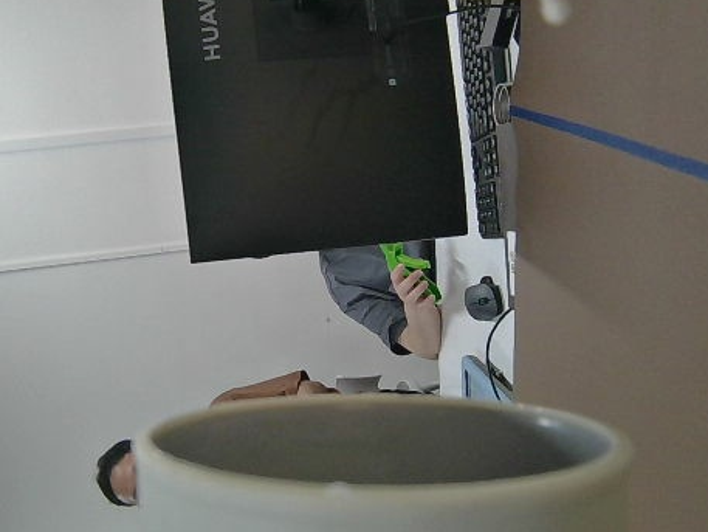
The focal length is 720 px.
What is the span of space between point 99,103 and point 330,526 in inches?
102.87

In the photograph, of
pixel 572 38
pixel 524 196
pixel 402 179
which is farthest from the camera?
pixel 402 179

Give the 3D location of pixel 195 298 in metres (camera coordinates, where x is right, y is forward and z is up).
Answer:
(-0.610, 2.732, -0.125)

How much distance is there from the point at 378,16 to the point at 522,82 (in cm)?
20.3

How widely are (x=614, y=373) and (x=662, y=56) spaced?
249 mm

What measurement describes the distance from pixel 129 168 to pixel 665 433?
2320mm

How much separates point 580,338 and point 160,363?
2.355 m

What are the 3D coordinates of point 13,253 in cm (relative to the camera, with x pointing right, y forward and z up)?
(-124.4, 255.4, 4.6)

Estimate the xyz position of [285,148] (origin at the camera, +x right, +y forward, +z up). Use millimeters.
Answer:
(-75, 790, 129)

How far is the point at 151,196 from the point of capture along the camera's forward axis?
2.592m

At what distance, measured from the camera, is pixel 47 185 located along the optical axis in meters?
2.514

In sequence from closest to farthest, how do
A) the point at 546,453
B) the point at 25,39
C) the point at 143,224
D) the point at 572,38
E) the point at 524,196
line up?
the point at 546,453 → the point at 572,38 → the point at 524,196 → the point at 25,39 → the point at 143,224

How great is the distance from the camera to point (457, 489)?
0.094 m

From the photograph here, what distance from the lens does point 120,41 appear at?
7.984 ft

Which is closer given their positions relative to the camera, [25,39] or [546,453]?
[546,453]

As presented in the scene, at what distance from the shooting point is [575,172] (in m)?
0.621

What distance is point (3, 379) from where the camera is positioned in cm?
267.8

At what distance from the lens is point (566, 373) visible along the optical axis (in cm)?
68.8

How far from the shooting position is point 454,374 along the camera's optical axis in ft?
4.828

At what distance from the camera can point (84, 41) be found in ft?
7.916

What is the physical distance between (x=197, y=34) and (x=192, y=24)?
0.042 ft

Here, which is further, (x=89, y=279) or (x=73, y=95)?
(x=89, y=279)

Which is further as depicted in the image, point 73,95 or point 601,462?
point 73,95
